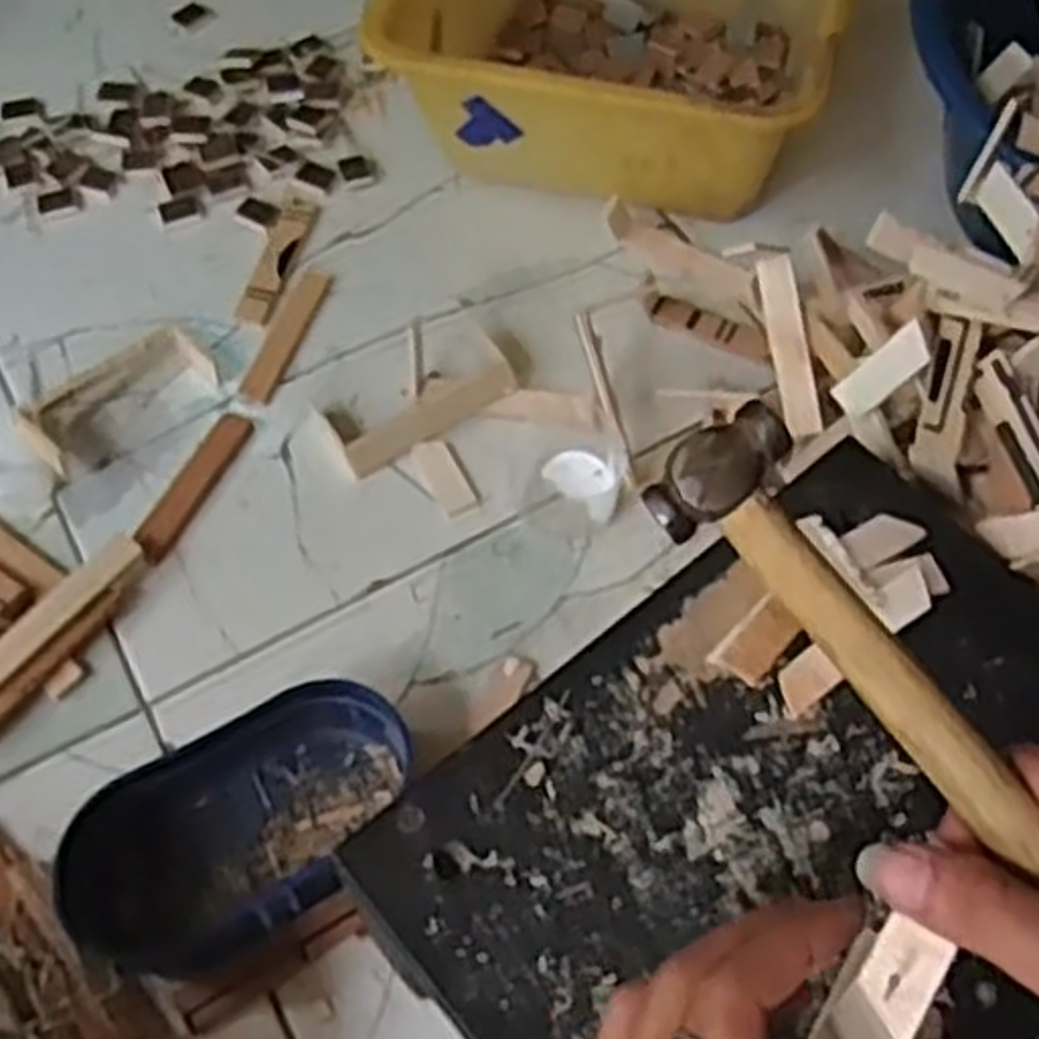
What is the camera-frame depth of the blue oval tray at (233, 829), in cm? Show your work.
Edges: (64, 929), (413, 746)
True size parallel to the image plane ~ 17.6 cm
Apparent size = sqrt((413 - 64)**2 + (929 - 746)**2) = 394 px
Focal length ~ 1300 px
Depth = focal length * true size / apparent size = 1300 * 17.6 / 394 = 58.1 cm
